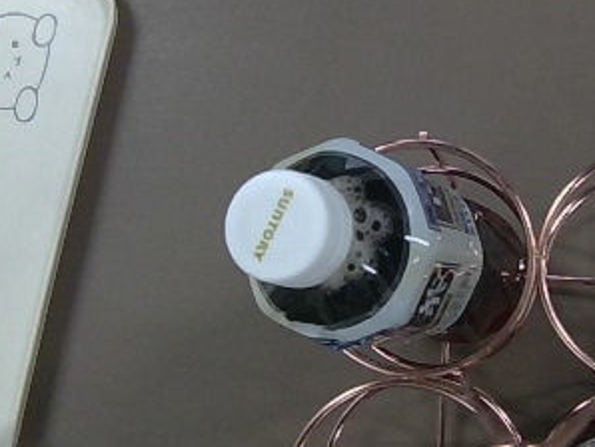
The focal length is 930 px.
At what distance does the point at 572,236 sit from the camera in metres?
0.443

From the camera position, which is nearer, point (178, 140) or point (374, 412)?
point (374, 412)

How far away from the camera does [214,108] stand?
48.9 cm

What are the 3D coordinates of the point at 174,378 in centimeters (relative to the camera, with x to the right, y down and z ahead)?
(-5.9, 7.6, 47.1)

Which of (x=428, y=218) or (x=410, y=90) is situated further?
(x=410, y=90)

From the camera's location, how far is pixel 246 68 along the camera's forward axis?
0.489 metres

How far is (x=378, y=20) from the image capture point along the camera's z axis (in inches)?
18.87

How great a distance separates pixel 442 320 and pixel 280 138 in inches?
6.30

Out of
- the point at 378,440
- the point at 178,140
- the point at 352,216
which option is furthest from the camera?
the point at 178,140

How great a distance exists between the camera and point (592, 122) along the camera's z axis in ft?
1.475

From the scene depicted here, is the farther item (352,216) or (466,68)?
(466,68)

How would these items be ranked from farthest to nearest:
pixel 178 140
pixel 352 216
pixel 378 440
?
pixel 178 140, pixel 378 440, pixel 352 216

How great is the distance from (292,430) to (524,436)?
0.365 ft

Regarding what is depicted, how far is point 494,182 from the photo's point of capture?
450 mm

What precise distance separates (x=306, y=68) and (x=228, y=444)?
192 mm

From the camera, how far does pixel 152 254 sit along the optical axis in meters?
0.483

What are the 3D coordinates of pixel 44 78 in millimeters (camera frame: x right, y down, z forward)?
(-131, -76, 508)

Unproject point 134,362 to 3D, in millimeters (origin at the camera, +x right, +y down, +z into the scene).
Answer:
(-79, 68, 476)

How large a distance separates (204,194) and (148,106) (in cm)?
5.6

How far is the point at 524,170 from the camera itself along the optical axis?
1.485 ft

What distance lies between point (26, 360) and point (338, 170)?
0.242 m

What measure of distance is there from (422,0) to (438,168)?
0.090 metres

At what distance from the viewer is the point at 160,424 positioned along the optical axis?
0.469 meters
